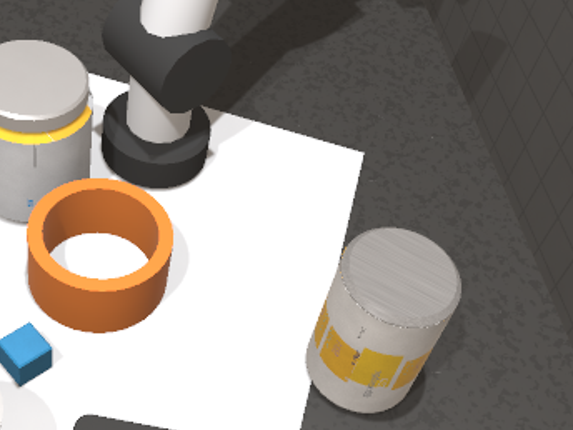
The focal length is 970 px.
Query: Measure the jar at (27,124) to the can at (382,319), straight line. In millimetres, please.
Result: The direct distance between the jar at (27,124) and the can at (382,319) works out to 254 mm.
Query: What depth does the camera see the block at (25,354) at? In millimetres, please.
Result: The range from the camera to the block at (25,354) is 589 mm.
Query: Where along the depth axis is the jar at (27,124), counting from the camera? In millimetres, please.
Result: The camera sees the jar at (27,124) at a depth of 610 mm.
